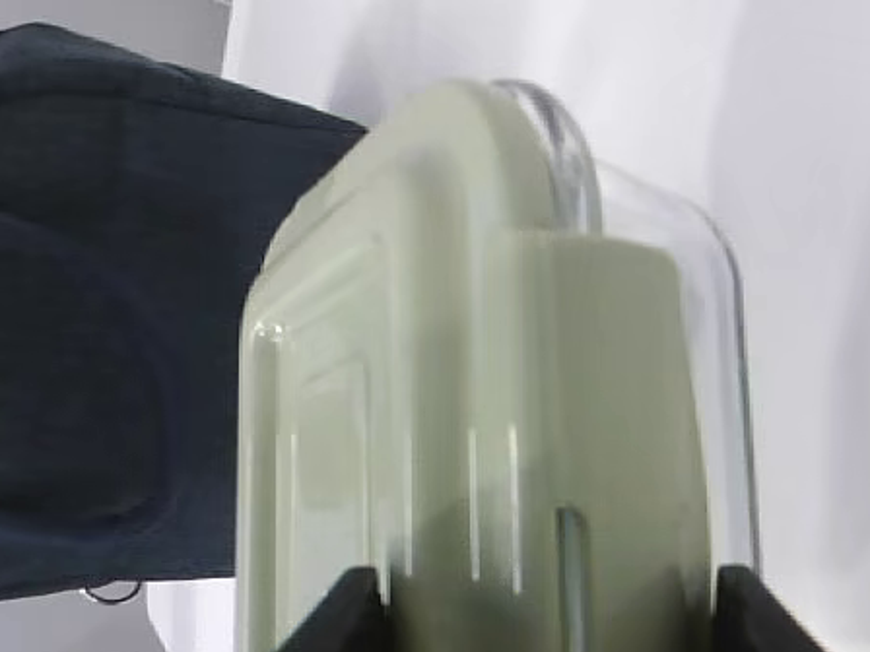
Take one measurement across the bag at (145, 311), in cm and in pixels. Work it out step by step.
Physical span ≈ 19.9 cm
Endpoints: (145, 61), (145, 579)
Span in pixels = 579 - 61 = 518 px
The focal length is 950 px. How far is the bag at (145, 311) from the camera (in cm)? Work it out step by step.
Depth = focal length * physical span / span in pixels = 950 * 19.9 / 518 = 36.5 cm
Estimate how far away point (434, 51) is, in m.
0.405
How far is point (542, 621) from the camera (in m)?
0.090
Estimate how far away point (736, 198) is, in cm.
24.5
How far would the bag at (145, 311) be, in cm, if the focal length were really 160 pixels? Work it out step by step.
Depth = focal length * physical span / span in pixels = 160 * 19.9 / 518 = 6.1 cm
